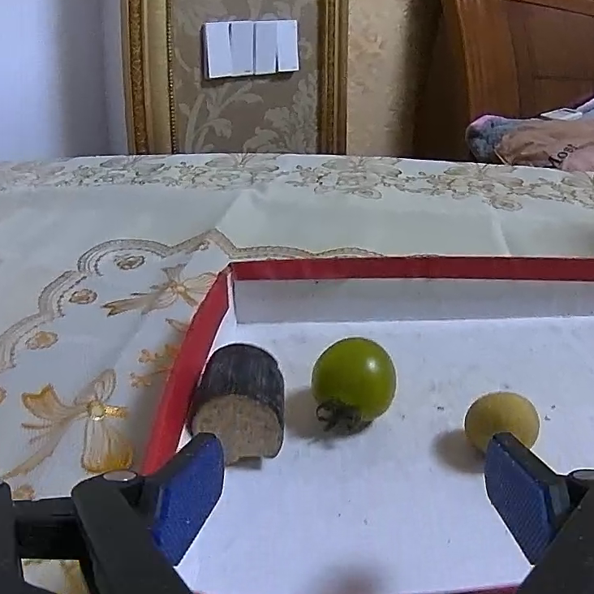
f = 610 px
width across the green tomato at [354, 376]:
1.3in
